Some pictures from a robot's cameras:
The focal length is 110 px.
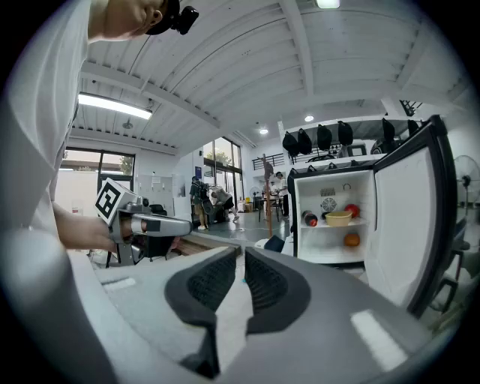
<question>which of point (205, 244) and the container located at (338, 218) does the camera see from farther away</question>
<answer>point (205, 244)</answer>
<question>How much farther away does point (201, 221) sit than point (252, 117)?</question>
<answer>106 centimetres</answer>
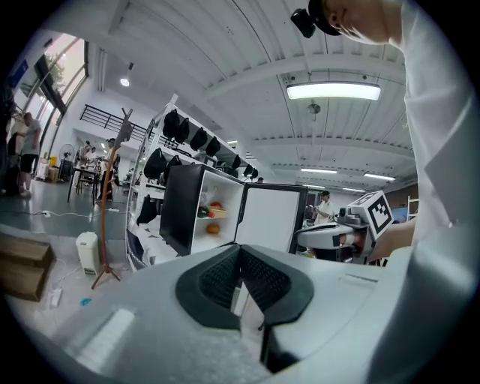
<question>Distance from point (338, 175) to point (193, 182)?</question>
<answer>561 centimetres</answer>
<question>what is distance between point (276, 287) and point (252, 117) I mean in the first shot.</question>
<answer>254 centimetres</answer>
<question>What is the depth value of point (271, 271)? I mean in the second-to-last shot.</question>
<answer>7 centimetres</answer>
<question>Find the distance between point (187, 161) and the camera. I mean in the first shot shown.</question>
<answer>373 centimetres</answer>
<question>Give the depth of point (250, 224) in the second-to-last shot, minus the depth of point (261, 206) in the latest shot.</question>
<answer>266 centimetres</answer>
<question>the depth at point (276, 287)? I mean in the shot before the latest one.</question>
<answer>6 centimetres</answer>
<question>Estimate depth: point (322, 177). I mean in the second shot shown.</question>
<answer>430 centimetres</answer>
